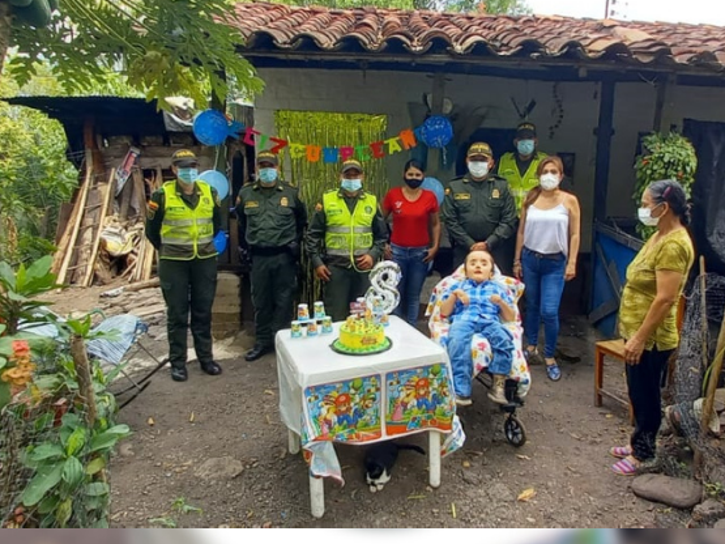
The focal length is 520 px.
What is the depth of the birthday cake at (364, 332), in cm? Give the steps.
Edges: (331, 345), (391, 342)
Actual size: about 38.9 cm
Apparent size = sqrt((391 - 331)^2 + (345 - 342)^2) = 60 px
Depth = focal length * actual size / apparent size = 520 * 38.9 / 60 = 337.1 cm
